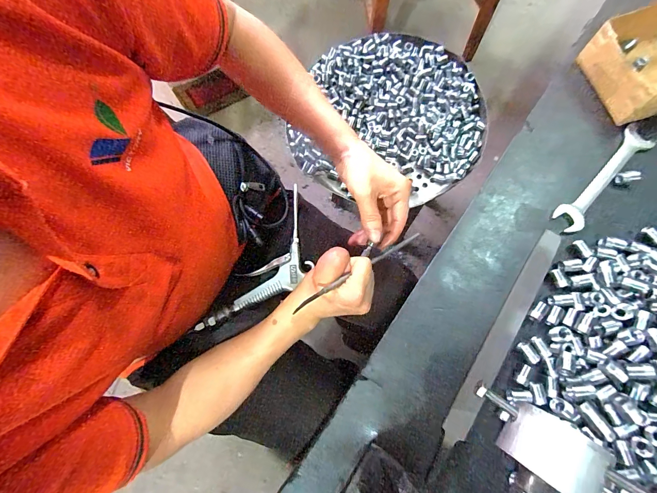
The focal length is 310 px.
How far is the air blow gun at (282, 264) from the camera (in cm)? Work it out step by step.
Edges: (296, 184), (193, 331)
Actual size parallel to the image plane ~ 25.8 cm
Size in pixels = sqrt((296 - 193)**2 + (331 - 184)**2) = 179 px
Depth = focal length * actual size / size in pixels = 310 * 25.8 / 179 = 44.7 cm
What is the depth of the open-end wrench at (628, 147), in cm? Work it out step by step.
Edges: (656, 124), (562, 232)
Actual size parallel to the image plane ~ 17.2 cm
Size in pixels = sqrt((656 - 562)**2 + (232 - 124)**2) = 143 px
Depth = focal length * actual size / size in pixels = 310 * 17.2 / 143 = 37.3 cm
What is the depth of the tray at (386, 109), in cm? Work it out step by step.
Edges: (285, 124), (487, 124)
Actual size parallel to the image plane ~ 40.2 cm
Size in pixels = 487 - 285 = 202 px
Depth = focal length * actual size / size in pixels = 310 * 40.2 / 202 = 61.7 cm
